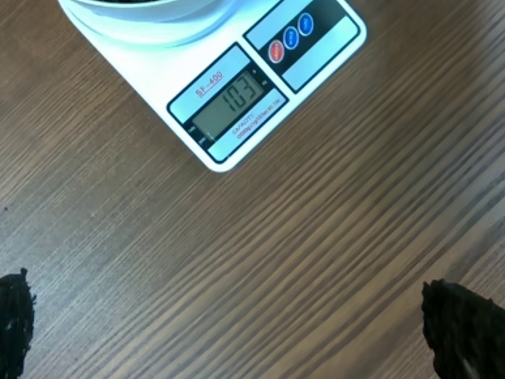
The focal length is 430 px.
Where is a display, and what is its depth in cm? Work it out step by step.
Position in the image: (235, 98)
Edge pixels: (201, 131), (254, 81)
Span in pixels = sqrt((254 - 201)^2 + (131 - 81)^2) = 73 px
Physical span: about 5.1 cm
Depth = focal length * physical span / span in pixels = 430 * 5.1 / 73 = 30.0 cm
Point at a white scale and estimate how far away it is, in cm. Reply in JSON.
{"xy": [225, 68], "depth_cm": 29.2}
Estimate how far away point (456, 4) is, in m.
0.322
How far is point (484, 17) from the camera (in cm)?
32.2
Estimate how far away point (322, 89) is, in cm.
31.5
